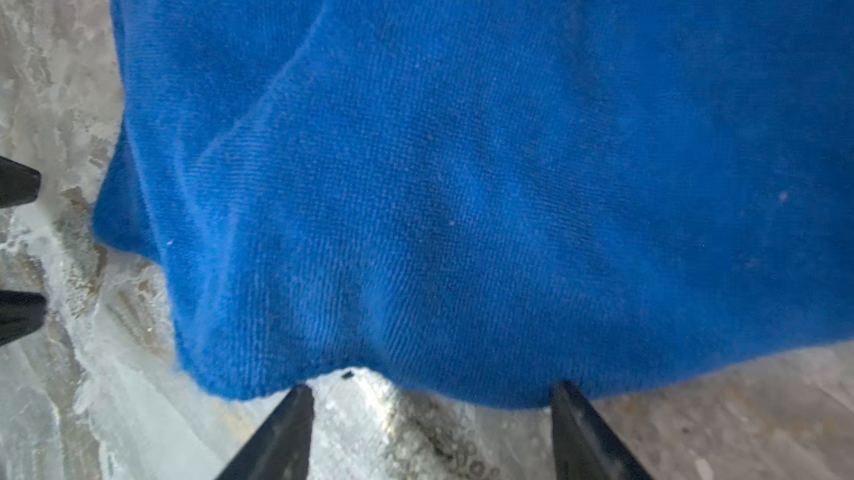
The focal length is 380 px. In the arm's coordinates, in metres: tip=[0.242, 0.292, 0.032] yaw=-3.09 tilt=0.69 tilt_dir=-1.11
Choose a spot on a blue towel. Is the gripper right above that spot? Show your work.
Blue towel: at (546, 115)
Where the gripper would land: (429, 403)
Gap right in the image: about 0.031 m
Gap up in the image: about 0.066 m
Image right, in the arm's axes = (cos(yaw), sin(yaw)) = (cos(-3.09), sin(-3.09)) = (-0.999, -0.052)
Image up, in the arm's axes = (-sin(yaw), cos(yaw)) = (0.052, -0.999)
Move = gap right * image right + gap up * image up = 0.031 * (-0.999, -0.052) + 0.066 * (0.052, -0.999) = (-0.028, -0.068) m
New position = tip + move = (0.242, 0.292) + (-0.028, -0.068) = (0.214, 0.224) m
Length of the move = sqrt((-0.028)^2 + (-0.068)^2) = 0.074 m
Lined up (within 0.02 m)? 0.074 >= 0.02, so no
